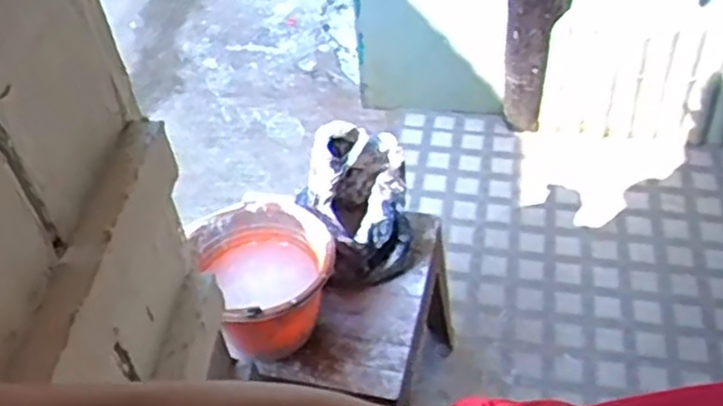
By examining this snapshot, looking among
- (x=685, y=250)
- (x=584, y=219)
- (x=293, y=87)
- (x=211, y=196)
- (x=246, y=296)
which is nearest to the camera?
(x=246, y=296)

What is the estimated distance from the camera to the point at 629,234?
1935 millimetres

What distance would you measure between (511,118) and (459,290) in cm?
55.8

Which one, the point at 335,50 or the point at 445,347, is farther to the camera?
the point at 335,50

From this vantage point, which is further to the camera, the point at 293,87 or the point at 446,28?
the point at 293,87

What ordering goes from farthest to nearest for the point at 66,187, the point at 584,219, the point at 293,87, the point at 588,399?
the point at 293,87 → the point at 584,219 → the point at 588,399 → the point at 66,187

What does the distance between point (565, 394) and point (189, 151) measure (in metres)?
1.372

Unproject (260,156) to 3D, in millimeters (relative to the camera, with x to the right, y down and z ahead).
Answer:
(-321, -146, 2332)

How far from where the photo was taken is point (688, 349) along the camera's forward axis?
1.698 meters

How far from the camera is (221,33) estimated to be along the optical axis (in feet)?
9.294

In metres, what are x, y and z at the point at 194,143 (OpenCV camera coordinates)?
(-0.544, -0.193, 2.392)

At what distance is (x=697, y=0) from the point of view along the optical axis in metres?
1.731

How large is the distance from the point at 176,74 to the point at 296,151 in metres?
0.634

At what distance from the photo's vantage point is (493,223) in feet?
6.761

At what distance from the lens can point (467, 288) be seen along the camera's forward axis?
77.80 inches

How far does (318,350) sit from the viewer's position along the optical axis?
1.359 meters

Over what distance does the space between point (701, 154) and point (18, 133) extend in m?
1.809

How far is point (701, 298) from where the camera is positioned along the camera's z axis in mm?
1787

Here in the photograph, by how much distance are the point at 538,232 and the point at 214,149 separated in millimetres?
1054

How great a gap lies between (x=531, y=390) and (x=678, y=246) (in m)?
0.568

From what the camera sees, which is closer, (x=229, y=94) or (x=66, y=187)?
(x=66, y=187)

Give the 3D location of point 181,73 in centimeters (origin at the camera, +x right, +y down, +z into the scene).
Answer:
(-65.1, -47.0, 265.5)

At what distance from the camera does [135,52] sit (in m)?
2.813
